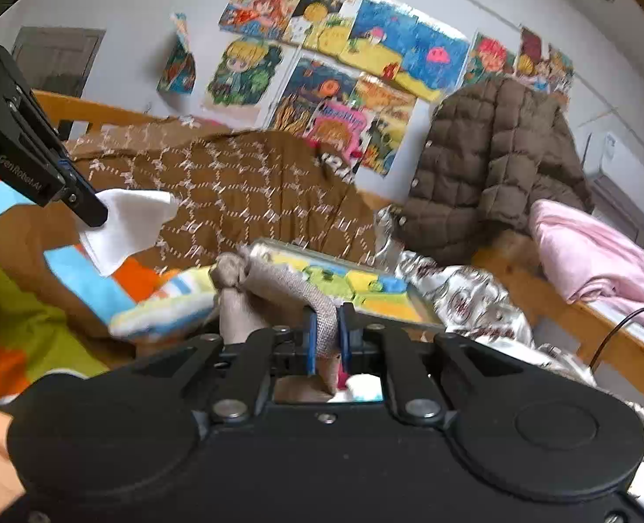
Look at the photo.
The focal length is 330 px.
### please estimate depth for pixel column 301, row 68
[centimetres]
105.1

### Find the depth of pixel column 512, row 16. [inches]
40.0

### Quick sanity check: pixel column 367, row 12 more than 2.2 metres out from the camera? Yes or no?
no

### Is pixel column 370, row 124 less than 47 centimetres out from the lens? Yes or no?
no

